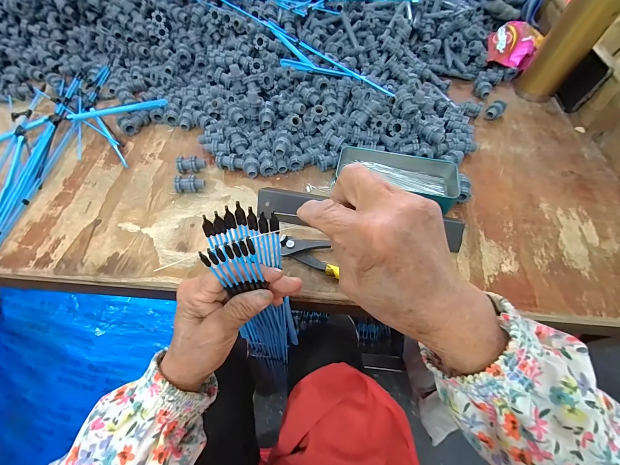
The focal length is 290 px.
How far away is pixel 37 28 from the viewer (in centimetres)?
55.3

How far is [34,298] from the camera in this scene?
0.66 meters

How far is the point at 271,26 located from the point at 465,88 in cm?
36.6

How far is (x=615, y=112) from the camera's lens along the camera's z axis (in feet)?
1.38

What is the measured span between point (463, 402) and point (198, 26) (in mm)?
665

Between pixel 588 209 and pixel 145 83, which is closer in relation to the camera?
pixel 588 209

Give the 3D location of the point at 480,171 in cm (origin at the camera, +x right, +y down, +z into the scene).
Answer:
(24.7, -8.9, 41.6)

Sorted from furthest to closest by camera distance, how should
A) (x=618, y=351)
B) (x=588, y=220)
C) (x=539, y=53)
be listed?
(x=618, y=351) > (x=539, y=53) > (x=588, y=220)

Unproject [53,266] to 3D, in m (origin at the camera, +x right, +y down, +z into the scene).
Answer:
(-0.299, 0.040, 0.335)

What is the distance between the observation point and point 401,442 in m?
0.37

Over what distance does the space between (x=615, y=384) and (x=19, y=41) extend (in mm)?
1917

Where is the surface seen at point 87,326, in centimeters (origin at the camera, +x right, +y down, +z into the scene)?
(-51.1, 21.7, 65.8)

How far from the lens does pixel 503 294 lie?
1.038 ft

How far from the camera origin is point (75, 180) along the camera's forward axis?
408mm

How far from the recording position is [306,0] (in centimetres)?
50.5

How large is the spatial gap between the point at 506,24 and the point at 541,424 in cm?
66.4

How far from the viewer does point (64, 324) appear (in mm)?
660

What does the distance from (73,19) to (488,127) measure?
797 millimetres

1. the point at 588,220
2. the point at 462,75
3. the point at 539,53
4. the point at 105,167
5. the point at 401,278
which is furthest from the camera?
the point at 462,75

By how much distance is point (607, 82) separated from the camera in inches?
17.20

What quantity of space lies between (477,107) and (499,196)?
173mm

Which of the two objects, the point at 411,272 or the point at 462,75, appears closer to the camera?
the point at 411,272

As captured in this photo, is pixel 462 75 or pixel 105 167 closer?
pixel 105 167
